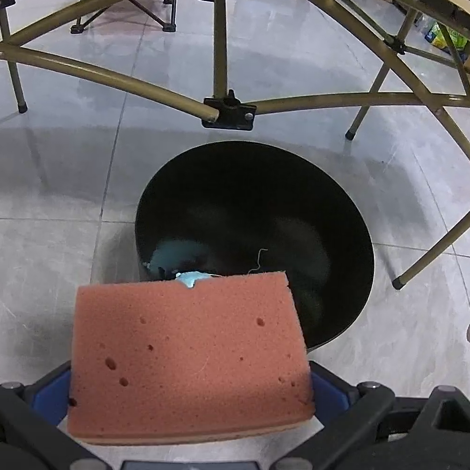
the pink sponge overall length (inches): 3.7
